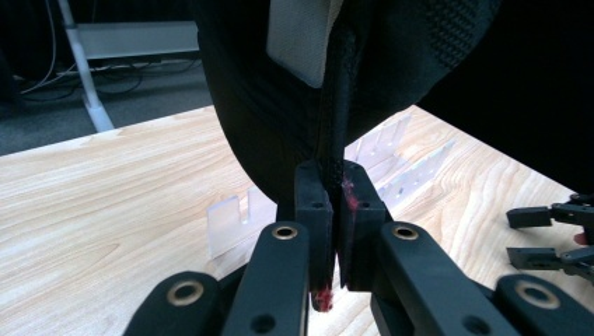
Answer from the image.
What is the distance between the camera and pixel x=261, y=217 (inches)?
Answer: Approximately 11.1 in
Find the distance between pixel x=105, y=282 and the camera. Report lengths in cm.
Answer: Approximately 24.0 cm
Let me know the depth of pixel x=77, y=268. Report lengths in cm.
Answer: Approximately 24.5 cm
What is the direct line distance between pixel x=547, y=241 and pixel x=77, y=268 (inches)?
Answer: Approximately 19.1 in
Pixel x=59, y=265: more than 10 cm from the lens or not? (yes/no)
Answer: Yes
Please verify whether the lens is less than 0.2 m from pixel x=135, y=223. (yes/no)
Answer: No
